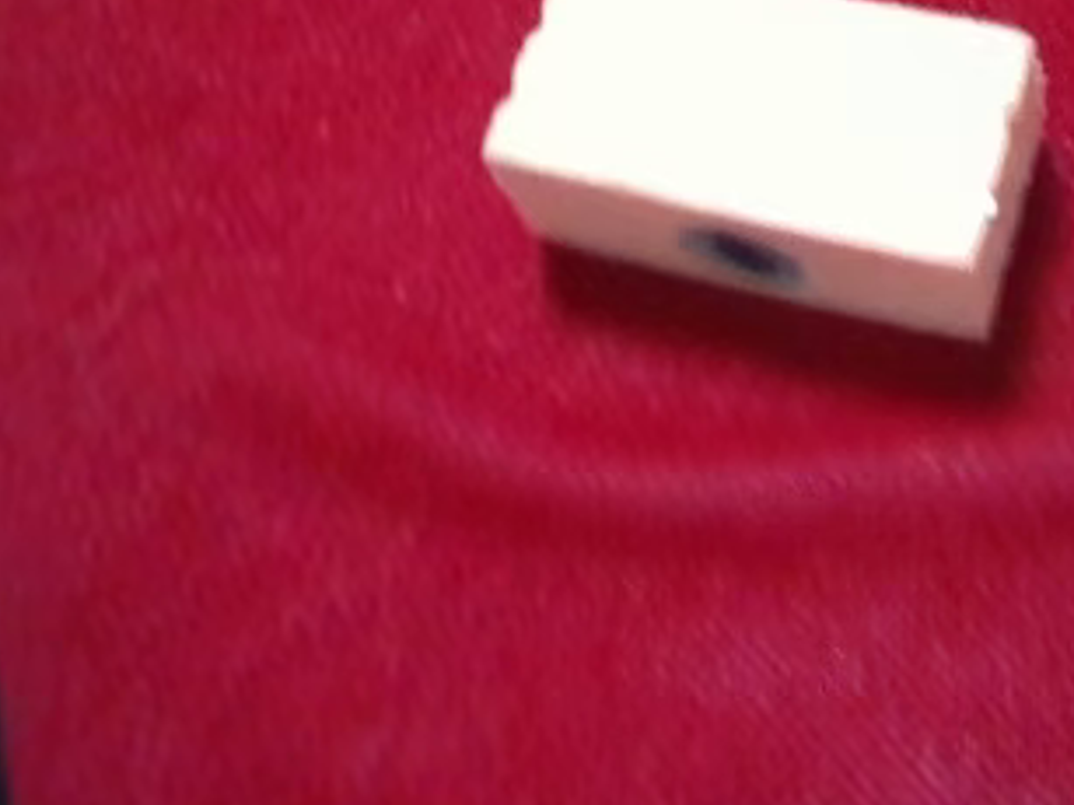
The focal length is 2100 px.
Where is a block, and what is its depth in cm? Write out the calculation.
Position in the image: (792, 141)
Edges: (512, 81), (1022, 190)
Apparent size = sqrt((1022 - 512)^2 + (190 - 81)^2) = 522 px
Real size ≈ 6.4 cm
Depth = focal length * real size / apparent size = 2100 * 6.4 / 522 = 25.7 cm
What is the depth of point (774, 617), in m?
0.263
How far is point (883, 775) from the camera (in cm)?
25.4
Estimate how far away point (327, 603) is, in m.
0.275
